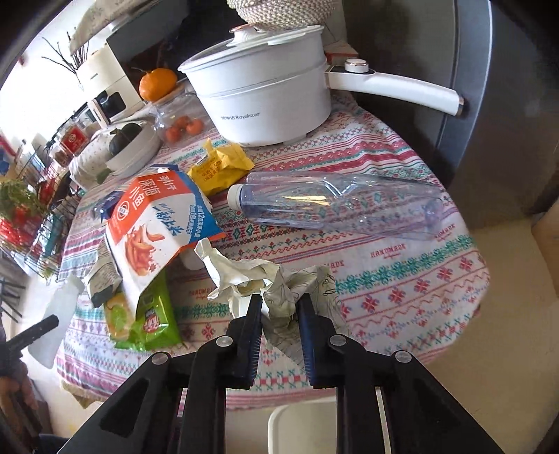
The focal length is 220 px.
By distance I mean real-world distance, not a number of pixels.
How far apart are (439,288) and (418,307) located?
29 millimetres

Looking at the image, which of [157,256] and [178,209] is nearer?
[157,256]

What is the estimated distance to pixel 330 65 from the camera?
0.234 meters

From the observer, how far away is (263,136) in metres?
0.291

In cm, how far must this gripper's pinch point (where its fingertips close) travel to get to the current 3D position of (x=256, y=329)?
4.3

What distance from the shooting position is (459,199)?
313 mm

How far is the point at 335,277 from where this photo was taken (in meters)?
0.206

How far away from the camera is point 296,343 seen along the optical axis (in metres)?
0.105

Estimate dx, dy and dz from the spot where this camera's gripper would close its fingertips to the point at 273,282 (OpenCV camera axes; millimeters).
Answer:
(-4, -19, -27)

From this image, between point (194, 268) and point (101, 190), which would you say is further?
point (101, 190)

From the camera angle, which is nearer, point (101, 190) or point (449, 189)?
point (449, 189)

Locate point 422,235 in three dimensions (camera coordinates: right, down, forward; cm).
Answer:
(15.5, -1.1, 19.8)

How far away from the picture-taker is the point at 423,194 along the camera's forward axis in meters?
0.166

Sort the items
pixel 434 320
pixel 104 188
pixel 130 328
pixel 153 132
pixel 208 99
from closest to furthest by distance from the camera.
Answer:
pixel 434 320 < pixel 130 328 < pixel 208 99 < pixel 153 132 < pixel 104 188

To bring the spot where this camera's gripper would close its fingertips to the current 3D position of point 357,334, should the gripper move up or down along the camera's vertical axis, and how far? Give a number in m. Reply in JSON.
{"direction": "down", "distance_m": 0.043}

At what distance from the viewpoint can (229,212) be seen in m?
0.275

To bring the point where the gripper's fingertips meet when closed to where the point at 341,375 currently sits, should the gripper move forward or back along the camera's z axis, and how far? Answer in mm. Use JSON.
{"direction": "back", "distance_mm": 68}

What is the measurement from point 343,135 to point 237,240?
23.0 cm

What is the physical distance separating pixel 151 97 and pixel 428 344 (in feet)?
1.869

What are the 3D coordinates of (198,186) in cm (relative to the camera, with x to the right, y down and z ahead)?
(-10.4, -7.5, 25.0)

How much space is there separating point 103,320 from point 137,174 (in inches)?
13.25

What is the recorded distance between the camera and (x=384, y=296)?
7.21 inches

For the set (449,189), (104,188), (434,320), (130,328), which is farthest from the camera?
(104,188)

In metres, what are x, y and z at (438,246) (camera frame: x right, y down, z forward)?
(0.170, 0.001, 0.186)

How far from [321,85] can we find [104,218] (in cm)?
37.5

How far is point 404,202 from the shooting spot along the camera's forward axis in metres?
0.176

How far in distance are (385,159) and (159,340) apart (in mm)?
366
